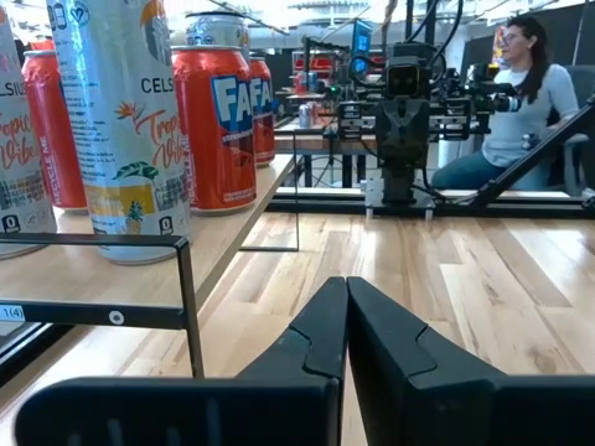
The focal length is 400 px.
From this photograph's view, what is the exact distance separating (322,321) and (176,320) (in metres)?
0.131

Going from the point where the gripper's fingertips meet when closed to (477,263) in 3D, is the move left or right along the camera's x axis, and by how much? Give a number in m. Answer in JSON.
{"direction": "right", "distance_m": 0.237}

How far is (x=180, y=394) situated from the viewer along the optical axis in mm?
35

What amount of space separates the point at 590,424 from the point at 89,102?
225 mm

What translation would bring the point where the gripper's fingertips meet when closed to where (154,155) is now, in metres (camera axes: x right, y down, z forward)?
(-0.090, -0.056, 0.108)

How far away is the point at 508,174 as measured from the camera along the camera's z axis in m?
0.692

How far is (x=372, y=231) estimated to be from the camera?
0.683 metres

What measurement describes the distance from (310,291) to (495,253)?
28.9cm

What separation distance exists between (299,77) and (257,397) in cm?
292.5

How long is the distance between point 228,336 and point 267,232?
0.297m

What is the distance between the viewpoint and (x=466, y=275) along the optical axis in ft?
1.688

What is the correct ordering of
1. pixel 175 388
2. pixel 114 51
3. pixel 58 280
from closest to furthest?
1. pixel 175 388
2. pixel 114 51
3. pixel 58 280

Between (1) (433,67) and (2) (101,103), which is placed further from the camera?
(1) (433,67)

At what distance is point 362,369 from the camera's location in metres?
0.085

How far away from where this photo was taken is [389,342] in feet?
0.223

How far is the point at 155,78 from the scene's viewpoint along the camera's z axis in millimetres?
210

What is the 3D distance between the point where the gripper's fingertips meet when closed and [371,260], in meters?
0.472

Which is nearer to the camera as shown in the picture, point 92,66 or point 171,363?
point 92,66

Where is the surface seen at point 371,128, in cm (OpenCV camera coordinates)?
(10.9, -14.0, 58.9)

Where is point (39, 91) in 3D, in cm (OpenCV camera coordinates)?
(-18.3, -9.4, 29.0)

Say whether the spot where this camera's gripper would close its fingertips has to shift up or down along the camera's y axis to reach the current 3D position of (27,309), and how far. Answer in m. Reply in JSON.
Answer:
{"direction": "down", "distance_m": 0.022}

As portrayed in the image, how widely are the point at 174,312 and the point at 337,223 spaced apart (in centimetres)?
55.0

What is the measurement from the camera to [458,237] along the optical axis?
63.8 centimetres

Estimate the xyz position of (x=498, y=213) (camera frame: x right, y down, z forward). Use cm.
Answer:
(36.7, -1.7, 71.6)

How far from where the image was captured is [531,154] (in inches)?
26.58

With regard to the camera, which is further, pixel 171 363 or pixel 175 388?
pixel 171 363

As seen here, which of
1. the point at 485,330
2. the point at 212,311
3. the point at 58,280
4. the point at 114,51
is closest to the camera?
the point at 114,51
